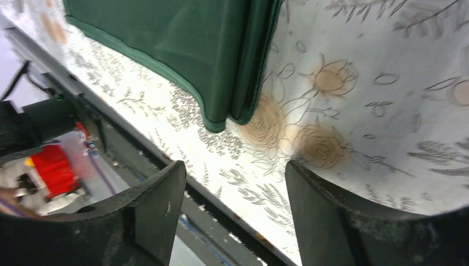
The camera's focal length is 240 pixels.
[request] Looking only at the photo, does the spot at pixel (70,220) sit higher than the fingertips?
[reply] no
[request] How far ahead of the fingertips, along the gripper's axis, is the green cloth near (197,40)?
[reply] approximately 5.9cm
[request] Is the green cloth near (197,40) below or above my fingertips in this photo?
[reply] above
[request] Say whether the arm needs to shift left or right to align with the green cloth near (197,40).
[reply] left
